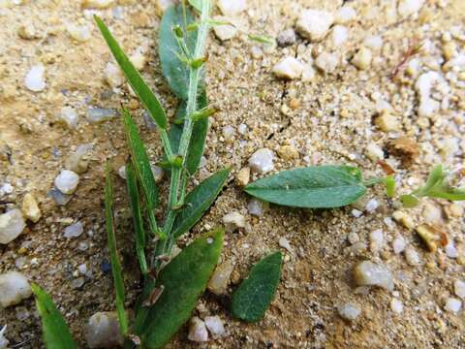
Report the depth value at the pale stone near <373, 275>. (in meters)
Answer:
Around 0.125m.
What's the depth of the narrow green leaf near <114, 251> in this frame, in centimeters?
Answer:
The depth is 11.4cm.
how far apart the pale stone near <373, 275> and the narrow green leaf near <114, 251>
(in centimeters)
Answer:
roughly 4.6cm
